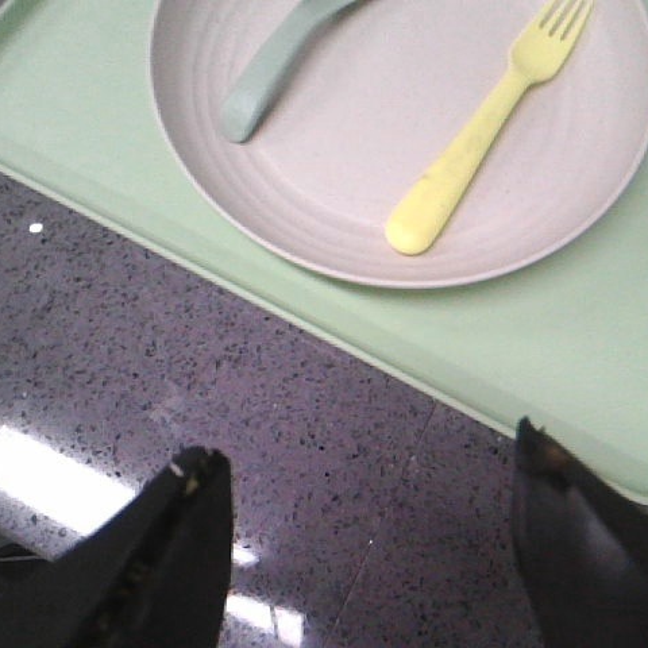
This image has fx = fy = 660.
To center the pale blue-green spoon seen at (255, 88) on the gripper's axis, what sideways and vertical motion is required? 4.9cm to the left; 5.8cm up
What lateral and vertical jog brings the TCP onto the line toward the fork seen at (540, 50)? 8.6cm to the right; 7.4cm up
Could you estimate how far the fork seen at (540, 50) is from the camera? 32.8cm
